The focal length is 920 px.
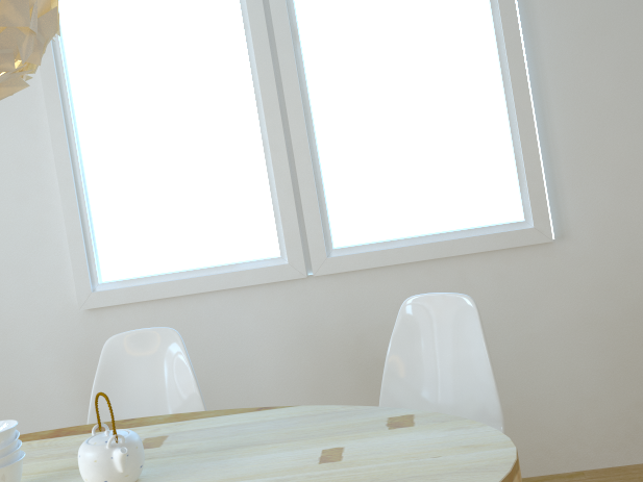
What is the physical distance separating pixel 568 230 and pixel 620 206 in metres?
0.22

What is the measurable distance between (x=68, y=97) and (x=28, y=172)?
353mm

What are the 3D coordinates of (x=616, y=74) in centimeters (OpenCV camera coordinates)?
(112, -63, 347)

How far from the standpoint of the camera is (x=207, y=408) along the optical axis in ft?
12.4

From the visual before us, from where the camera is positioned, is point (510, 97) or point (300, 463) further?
point (510, 97)

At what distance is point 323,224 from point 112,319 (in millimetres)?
947

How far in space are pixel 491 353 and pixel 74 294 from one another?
5.50 feet

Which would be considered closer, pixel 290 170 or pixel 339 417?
pixel 339 417

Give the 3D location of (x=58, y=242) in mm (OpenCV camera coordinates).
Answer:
(-1063, 3, 3747)

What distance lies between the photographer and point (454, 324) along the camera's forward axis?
9.29 ft

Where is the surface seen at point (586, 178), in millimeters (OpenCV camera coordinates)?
(1012, -240, 3526)

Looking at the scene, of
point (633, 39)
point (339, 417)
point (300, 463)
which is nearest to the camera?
point (300, 463)

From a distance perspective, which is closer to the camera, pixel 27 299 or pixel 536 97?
pixel 536 97

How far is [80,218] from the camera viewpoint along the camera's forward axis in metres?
3.69

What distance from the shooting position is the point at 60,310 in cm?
378

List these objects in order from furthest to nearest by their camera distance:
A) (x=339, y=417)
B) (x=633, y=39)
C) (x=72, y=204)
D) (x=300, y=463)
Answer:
(x=72, y=204) → (x=633, y=39) → (x=339, y=417) → (x=300, y=463)

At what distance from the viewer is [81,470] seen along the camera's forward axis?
2108 mm

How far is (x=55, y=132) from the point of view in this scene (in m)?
3.64

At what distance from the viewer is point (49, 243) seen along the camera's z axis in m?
3.75

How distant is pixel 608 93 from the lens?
3.48 metres

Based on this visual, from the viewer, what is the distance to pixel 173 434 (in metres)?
2.46

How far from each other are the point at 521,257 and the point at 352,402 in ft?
2.86

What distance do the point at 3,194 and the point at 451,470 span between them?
2.49 m
